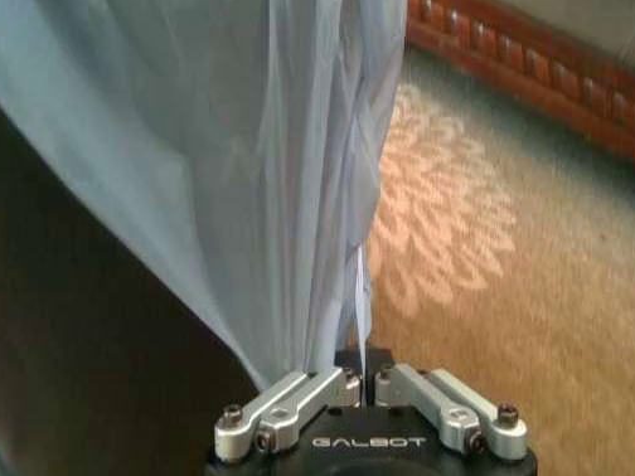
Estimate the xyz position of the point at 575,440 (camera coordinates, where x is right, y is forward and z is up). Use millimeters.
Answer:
(231, 358, -136)

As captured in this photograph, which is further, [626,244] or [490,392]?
[626,244]

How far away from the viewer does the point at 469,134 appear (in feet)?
2.191

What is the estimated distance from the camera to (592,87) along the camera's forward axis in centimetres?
52.8

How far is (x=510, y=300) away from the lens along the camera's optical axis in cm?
45.0

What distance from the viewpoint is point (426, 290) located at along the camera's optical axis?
0.435 metres

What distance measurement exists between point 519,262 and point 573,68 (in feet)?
0.728

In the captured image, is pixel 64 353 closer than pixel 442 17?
Yes

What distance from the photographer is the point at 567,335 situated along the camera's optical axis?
0.434 metres

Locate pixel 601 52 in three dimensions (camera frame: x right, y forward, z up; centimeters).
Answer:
(37.8, 52.0, 18.5)

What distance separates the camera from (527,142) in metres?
0.686

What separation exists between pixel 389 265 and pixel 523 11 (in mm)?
346

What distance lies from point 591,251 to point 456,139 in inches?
8.96

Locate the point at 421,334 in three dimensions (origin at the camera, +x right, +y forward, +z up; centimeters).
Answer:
(10.2, 39.9, -7.1)

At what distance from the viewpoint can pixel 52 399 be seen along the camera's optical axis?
7.58 inches

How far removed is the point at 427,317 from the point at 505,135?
398 millimetres

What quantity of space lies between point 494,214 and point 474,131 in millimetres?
174

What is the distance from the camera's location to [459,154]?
2.047 ft

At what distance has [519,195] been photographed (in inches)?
22.96

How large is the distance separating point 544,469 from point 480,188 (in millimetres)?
314

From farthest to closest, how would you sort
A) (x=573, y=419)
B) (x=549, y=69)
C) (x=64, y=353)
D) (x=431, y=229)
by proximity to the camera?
(x=549, y=69), (x=431, y=229), (x=573, y=419), (x=64, y=353)

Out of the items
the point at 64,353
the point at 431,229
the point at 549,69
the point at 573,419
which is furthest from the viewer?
the point at 549,69

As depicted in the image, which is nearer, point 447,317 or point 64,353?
point 64,353
